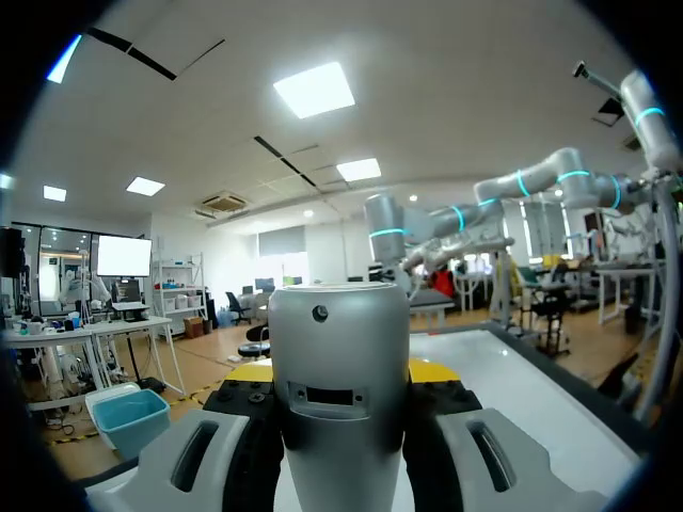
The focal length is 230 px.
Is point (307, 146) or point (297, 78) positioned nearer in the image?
point (297, 78)

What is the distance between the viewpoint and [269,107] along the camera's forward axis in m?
1.706

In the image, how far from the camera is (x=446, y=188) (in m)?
3.964

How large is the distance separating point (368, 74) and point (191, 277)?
5.086 m

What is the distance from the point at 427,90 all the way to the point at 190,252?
5316 millimetres

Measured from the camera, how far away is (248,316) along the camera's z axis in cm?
524.5

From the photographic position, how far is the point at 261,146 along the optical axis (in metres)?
2.372

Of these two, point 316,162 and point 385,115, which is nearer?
point 385,115

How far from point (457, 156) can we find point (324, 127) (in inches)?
80.56

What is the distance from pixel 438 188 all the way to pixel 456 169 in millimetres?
691

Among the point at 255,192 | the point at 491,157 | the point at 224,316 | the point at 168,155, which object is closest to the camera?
the point at 168,155

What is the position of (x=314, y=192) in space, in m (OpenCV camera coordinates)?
(-0.623, -1.365, 4.153)

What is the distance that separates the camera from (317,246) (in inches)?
213.12

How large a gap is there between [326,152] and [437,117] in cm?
149.7

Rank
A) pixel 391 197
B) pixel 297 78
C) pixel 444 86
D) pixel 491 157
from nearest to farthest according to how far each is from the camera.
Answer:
pixel 391 197
pixel 297 78
pixel 444 86
pixel 491 157

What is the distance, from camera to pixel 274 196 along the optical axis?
13.507 ft

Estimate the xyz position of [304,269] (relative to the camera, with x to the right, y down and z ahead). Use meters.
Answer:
(-1.022, 0.134, 5.423)

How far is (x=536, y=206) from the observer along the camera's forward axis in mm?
3547

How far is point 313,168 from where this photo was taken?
316.0 cm

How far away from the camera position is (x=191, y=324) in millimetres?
3469

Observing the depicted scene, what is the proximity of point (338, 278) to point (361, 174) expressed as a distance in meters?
2.619

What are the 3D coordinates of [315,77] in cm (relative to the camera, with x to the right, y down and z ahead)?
(-25.8, -152.5, 136.9)

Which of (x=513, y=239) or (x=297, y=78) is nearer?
(x=297, y=78)
